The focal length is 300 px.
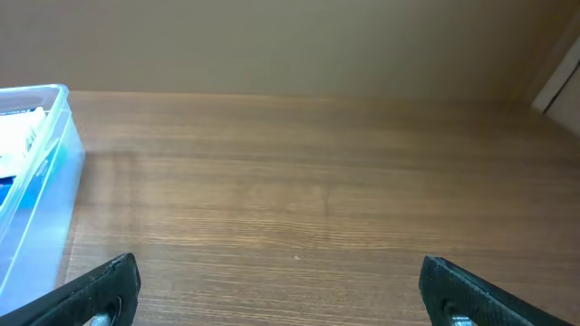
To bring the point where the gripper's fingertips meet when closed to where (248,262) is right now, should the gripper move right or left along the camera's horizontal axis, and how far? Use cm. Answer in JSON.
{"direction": "left", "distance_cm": 3.8}

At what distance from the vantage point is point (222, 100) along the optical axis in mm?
581

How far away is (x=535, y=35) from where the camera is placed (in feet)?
1.76

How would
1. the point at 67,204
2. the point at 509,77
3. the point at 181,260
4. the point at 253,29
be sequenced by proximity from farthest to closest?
the point at 509,77 → the point at 253,29 → the point at 67,204 → the point at 181,260

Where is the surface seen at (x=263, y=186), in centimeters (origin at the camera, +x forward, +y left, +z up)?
(38.0, 3.1, -3.1)

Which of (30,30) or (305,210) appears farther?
(30,30)

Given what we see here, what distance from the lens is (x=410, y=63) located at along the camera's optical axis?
0.57 meters

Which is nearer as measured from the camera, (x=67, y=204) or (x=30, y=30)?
(x=67, y=204)

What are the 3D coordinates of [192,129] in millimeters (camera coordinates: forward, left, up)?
(489, 158, 53)

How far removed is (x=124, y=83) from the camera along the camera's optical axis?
0.60 m

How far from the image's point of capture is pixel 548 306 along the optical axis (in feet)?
0.86

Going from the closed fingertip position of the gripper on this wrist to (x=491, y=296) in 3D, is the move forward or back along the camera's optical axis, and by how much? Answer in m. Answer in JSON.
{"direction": "back", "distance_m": 0.028}

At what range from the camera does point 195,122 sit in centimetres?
50.9

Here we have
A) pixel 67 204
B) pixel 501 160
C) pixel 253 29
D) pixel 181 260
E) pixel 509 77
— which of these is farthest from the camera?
pixel 509 77

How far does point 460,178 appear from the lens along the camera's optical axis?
409 mm

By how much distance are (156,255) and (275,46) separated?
1.377 feet

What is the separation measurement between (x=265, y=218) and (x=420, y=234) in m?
0.17

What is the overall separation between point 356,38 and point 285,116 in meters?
0.20

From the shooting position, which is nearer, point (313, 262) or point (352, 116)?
point (313, 262)

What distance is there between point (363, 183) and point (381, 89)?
11.35 inches

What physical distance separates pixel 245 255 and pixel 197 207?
9.1cm

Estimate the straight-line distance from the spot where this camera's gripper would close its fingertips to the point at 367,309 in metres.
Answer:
0.20

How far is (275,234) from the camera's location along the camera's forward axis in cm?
31.9

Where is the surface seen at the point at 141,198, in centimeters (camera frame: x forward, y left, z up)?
(35.4, 17.6, -4.5)

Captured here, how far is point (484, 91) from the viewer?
1.976 ft

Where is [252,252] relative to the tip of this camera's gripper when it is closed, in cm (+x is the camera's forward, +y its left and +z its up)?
(20.3, 3.5, -5.7)

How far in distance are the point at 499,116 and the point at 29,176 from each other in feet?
2.37
